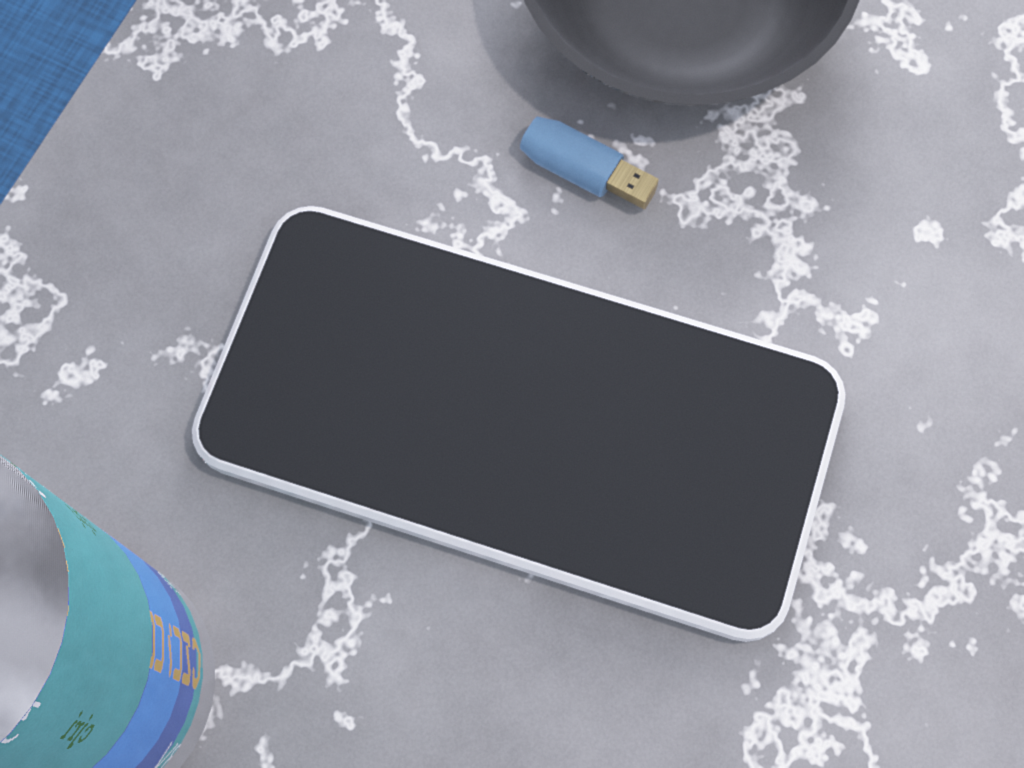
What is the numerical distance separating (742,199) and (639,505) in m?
0.094

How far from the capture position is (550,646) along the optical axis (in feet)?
1.188

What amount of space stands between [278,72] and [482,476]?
0.444 ft

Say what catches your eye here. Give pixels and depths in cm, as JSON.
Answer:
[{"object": "plug", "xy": [586, 162], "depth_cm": 39.2}]

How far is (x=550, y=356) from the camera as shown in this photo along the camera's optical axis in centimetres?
37.7

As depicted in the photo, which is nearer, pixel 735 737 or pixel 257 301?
pixel 735 737

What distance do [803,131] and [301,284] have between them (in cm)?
14.7

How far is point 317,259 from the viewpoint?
386 mm

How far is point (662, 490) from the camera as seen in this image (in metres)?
0.366

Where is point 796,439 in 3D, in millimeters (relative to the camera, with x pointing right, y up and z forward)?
(73, -14, 369)

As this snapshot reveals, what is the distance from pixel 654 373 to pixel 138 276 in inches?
5.63

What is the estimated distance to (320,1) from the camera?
419 millimetres

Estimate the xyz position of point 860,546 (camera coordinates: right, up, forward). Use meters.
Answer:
(0.089, -0.042, 0.369)

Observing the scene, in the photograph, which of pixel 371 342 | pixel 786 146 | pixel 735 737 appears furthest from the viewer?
pixel 786 146

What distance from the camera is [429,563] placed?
36.9 cm

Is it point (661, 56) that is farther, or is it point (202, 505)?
point (661, 56)

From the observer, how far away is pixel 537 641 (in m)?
0.362

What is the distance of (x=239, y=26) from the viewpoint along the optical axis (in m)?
0.417
